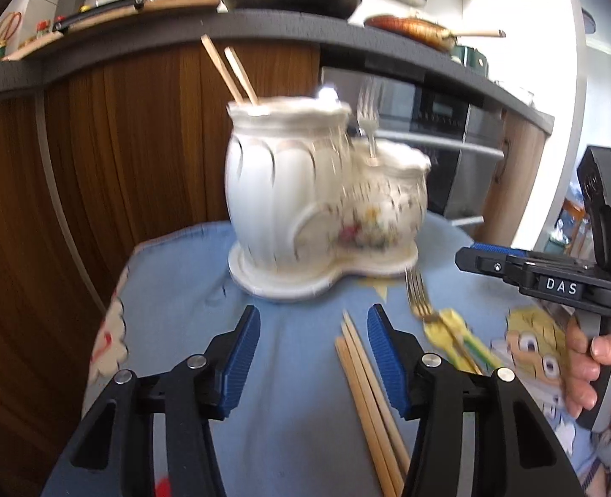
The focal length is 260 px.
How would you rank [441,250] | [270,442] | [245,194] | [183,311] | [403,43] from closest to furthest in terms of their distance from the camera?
[270,442] → [245,194] → [183,311] → [441,250] → [403,43]

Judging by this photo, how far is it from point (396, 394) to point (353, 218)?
0.443 ft

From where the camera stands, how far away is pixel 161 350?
6.18 inches

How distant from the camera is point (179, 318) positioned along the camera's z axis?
18.2 cm

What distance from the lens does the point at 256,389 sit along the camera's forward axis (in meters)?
0.146

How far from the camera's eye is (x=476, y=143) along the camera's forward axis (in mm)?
539

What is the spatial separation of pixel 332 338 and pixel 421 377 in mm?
120

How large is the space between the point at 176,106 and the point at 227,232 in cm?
21.8

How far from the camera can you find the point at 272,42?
295mm

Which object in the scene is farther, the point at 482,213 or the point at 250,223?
the point at 482,213

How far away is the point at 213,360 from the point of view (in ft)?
0.254

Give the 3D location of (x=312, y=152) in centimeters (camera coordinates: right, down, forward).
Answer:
(0.4, -5.6, 14.5)

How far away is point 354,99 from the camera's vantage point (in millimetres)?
392

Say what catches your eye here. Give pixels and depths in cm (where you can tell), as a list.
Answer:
- dark countertop (273, 26): 26.2 cm
- white ceramic two-pot utensil holder (315, 200): 15.8 cm
- blue cloth (281, 394): 14.5 cm
- gold fork (419, 297): 22.1 cm
- silver fork (368, 115)

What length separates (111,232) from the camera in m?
0.365

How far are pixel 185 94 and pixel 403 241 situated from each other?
1.150ft

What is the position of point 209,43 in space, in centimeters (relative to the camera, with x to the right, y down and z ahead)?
(-7.0, -14.6, 13.3)

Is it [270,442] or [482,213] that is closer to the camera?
[270,442]
